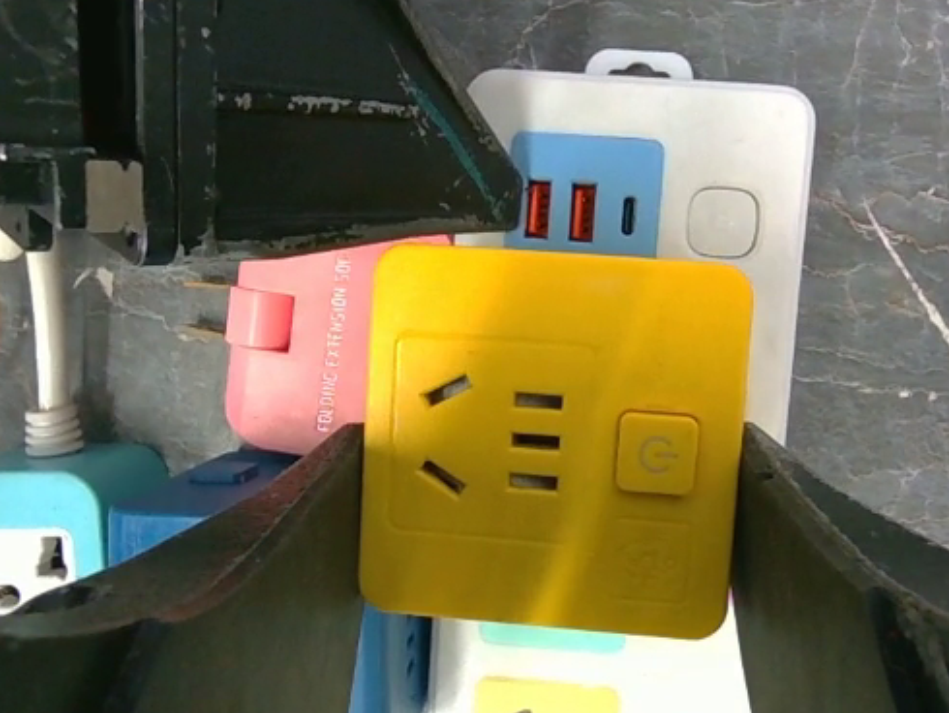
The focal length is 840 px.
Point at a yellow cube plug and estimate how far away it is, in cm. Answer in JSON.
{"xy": [554, 411], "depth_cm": 12.9}
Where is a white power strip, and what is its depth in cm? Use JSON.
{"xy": [731, 130], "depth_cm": 18.2}
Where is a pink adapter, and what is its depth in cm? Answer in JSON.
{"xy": [299, 303], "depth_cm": 20.5}
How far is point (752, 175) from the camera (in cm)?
18.2
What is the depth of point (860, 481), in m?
0.216
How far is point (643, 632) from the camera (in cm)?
12.9
